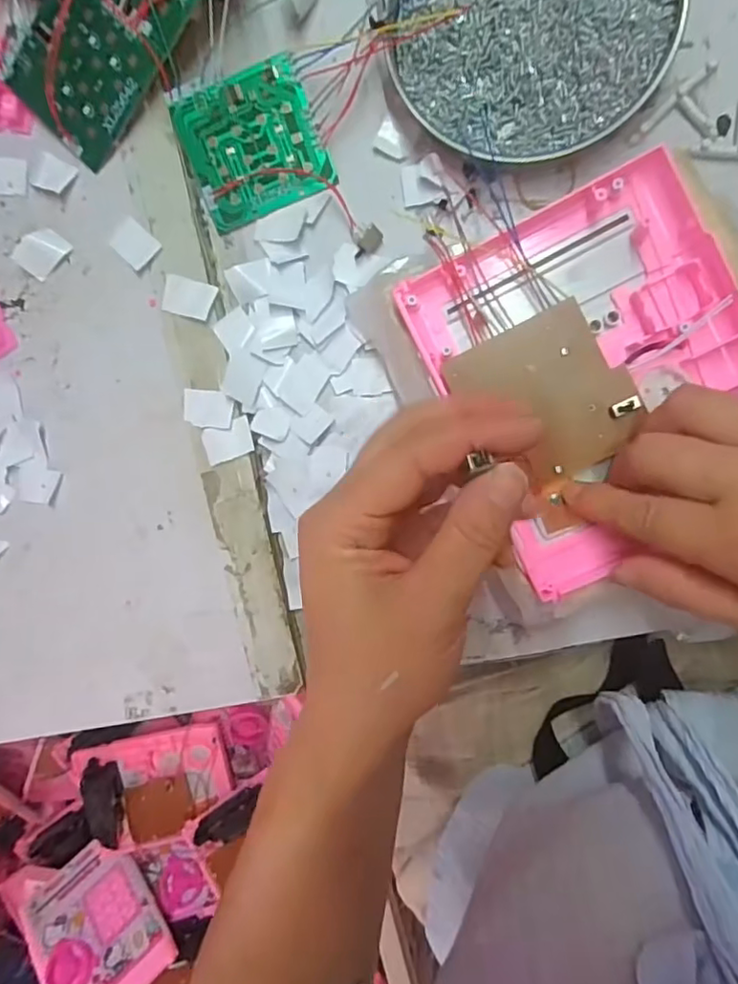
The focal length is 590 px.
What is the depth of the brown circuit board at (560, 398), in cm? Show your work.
Edge pixels: (501, 332), (600, 462)
Actual span: about 7.5 cm
Apparent span = sqrt((600 - 501)^2 + (462 - 332)^2) = 163 px
Distance from the camera = focal length * actual span / apparent span = 590 * 7.5 / 163 = 27.1 cm
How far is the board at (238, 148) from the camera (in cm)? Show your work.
Edge pixels: (222, 79), (277, 211)
Actual span: about 7.6 cm
Apparent span = sqrt((277 - 222)^2 + (211 - 79)^2) = 143 px
Distance from the camera = focal length * actual span / apparent span = 590 * 7.6 / 143 = 31.4 cm
